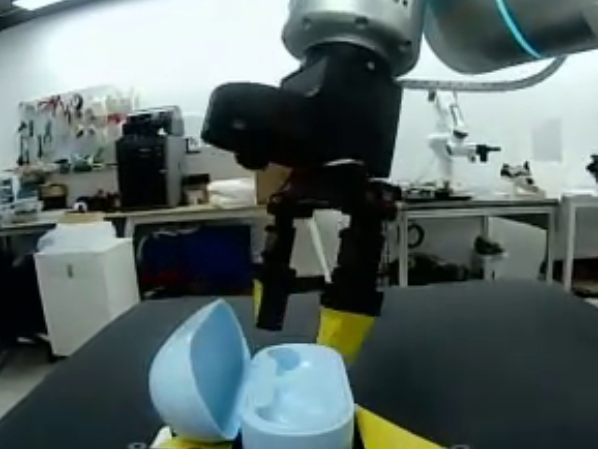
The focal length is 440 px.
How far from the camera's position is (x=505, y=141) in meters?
2.95

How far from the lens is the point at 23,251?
3.01 meters

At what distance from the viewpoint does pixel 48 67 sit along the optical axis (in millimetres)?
3106

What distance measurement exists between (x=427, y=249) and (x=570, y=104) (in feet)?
5.50

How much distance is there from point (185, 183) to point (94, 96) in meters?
1.15

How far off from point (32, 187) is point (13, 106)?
2.629 feet

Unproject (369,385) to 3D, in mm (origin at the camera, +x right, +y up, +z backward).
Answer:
(65, -149, -380)

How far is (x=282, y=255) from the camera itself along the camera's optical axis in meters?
0.32

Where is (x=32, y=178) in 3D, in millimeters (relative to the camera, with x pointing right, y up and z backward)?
(-2204, 400, -3120)

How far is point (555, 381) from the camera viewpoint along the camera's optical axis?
33.9cm

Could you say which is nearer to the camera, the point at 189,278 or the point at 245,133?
the point at 245,133

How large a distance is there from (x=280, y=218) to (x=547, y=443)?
26.6cm

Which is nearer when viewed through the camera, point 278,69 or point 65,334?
point 65,334

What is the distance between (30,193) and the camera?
306.3cm

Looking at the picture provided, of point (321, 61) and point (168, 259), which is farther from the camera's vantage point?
point (168, 259)

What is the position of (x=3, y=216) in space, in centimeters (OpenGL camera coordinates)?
(-222.9, 9.0, -274.9)

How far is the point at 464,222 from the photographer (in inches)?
120.49

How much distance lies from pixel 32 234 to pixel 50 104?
1084 mm

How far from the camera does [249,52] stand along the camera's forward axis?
3030 millimetres

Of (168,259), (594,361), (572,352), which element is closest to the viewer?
(594,361)

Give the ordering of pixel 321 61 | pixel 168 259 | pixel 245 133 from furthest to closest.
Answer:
pixel 168 259 → pixel 321 61 → pixel 245 133

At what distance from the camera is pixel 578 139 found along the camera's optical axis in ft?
9.50

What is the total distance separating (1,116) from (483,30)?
409.5cm
